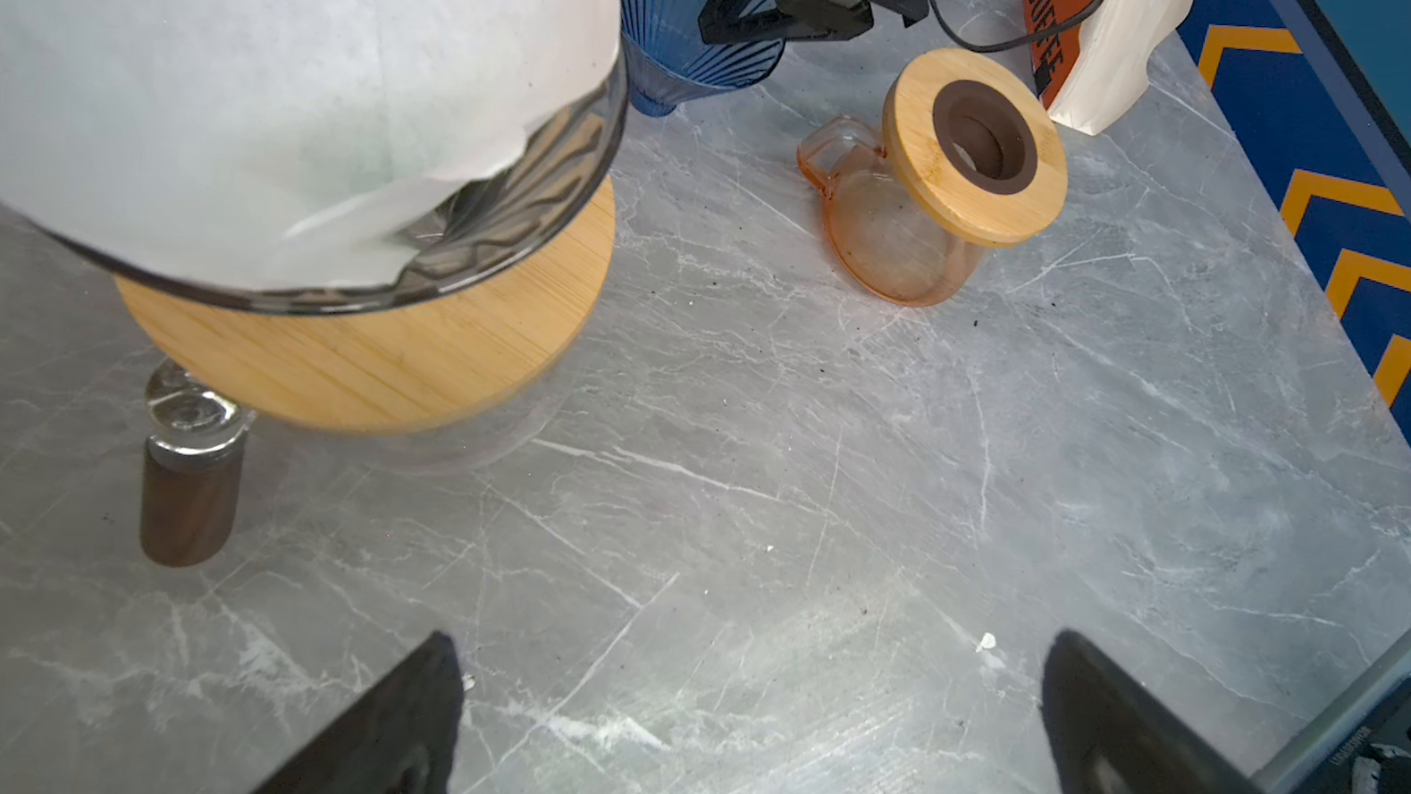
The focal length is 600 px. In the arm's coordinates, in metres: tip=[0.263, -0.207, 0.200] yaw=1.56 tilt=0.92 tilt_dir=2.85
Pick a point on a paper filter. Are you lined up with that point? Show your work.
Paper filter: at (246, 30)
Going straight down, the gripper lands at: (599, 630)
Gap right in the image ~ -0.107 m
Gap up in the image ~ 0.118 m
Image right, in the arm's axes = (cos(yaw), sin(yaw)) = (cos(1.56), sin(1.56)) = (0.011, 1.000)
Image up, in the arm's axes = (-sin(yaw), cos(yaw)) = (-1.000, 0.011)
Move = gap right * image right + gap up * image up = -0.107 * (0.011, 1.000) + 0.118 * (-1.000, 0.011) = (-0.119, -0.106) m
Goal = tip + move = (0.263, -0.207) + (-0.119, -0.106) = (0.144, -0.313) m
Distance to move = sqrt((-0.119)**2 + (-0.106)**2) = 0.159 m
Lined up (within 0.02 m)? 0.159 >= 0.02, so no
